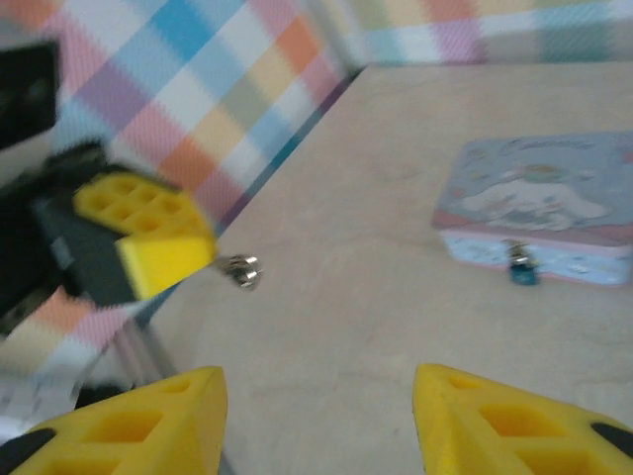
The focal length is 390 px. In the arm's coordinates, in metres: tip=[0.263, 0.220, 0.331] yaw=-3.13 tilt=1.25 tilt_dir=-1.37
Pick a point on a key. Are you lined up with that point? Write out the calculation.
Key: at (240, 269)
Going straight down, the gripper lands: below the picture
Error right in the picture ≈ -0.059 m
Error up in the picture ≈ 0.079 m
Picture right, in the arm's axes = (cos(yaw), sin(yaw)) = (cos(-3.13), sin(-3.13)) = (-1.000, -0.012)
Picture up, in the arm's axes = (-sin(yaw), cos(yaw)) = (0.012, -1.000)
Move = error right · picture right + error up · picture up = -0.059 · (-1.000, -0.012) + 0.079 · (0.012, -1.000) = (0.060, -0.078) m
Target = tip + move = (0.263, 0.220) + (0.060, -0.078) = (0.323, 0.142) m
Distance to move = √(0.060² + (-0.078)²) = 0.098 m
Lined up (within 0.02 m)? 0.098 ≥ 0.02, so no
